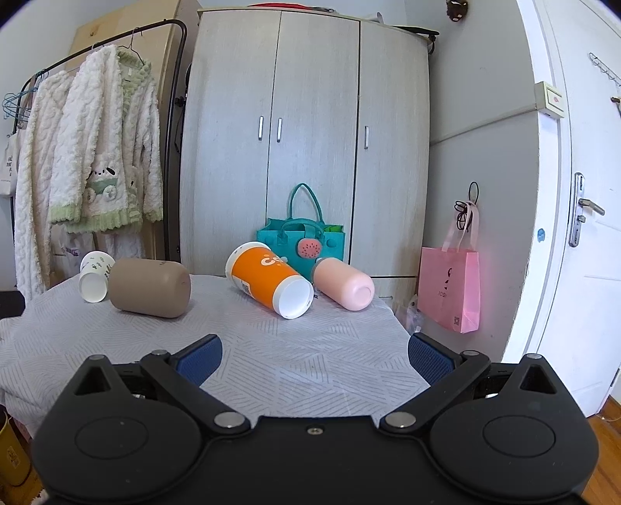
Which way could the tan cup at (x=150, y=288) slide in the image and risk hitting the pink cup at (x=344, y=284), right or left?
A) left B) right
B
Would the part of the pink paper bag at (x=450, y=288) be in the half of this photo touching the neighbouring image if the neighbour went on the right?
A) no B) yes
B
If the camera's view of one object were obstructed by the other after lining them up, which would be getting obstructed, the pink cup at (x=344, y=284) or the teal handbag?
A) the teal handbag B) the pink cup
A
